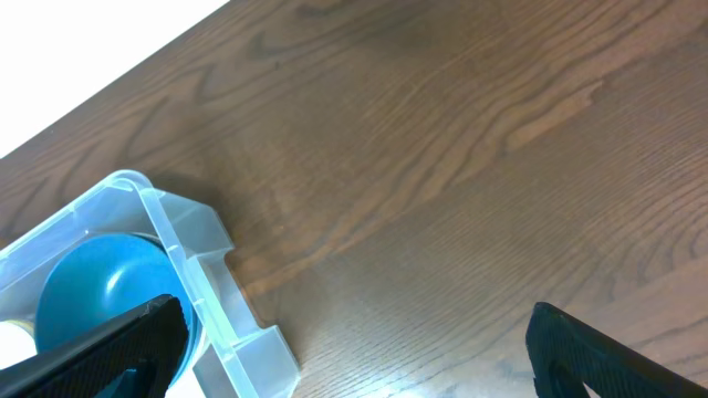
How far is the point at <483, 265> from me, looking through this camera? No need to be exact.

38 centimetres

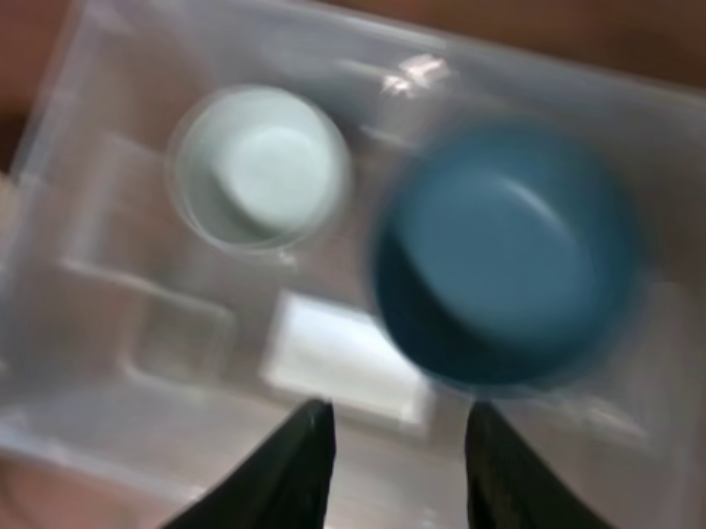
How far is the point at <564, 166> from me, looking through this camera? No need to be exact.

28 centimetres

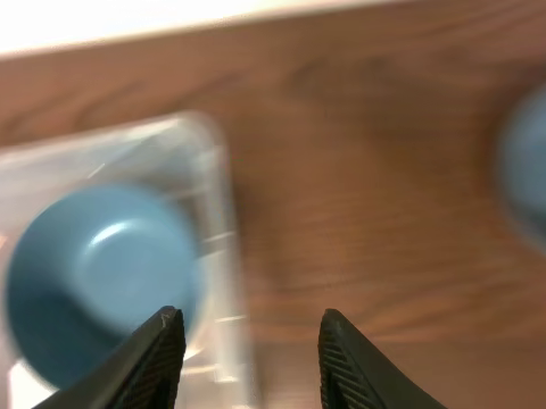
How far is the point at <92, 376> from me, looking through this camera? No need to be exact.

6 centimetres

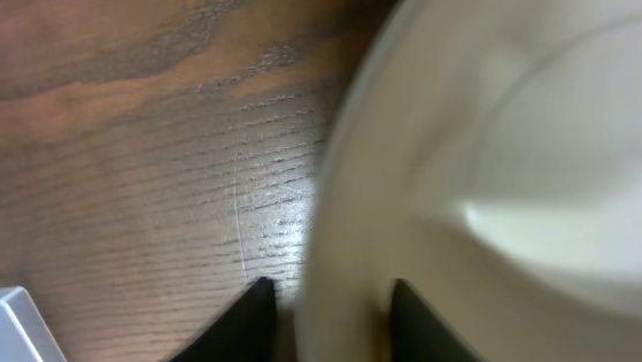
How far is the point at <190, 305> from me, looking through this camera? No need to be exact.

15 centimetres

